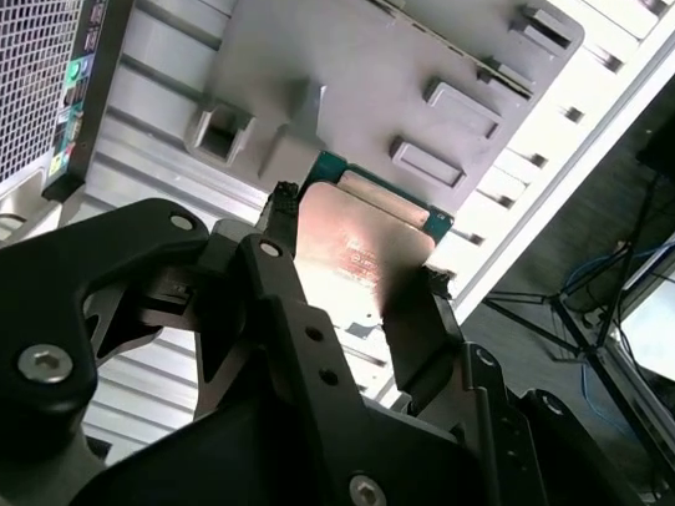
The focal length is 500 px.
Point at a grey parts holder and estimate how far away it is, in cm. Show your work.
Position in the image: (415, 85)
Edge pixels: (213, 68), (532, 107)
Size in pixels = sqrt((532 - 213)^2 + (107 - 68)^2) = 321 px
Actual size ≈ 23.0 cm
Distance = focal length * actual size / size in pixels = 500 * 23.0 / 321 = 35.8 cm
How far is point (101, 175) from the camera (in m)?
0.40
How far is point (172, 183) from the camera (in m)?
0.40
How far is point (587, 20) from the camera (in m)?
0.33
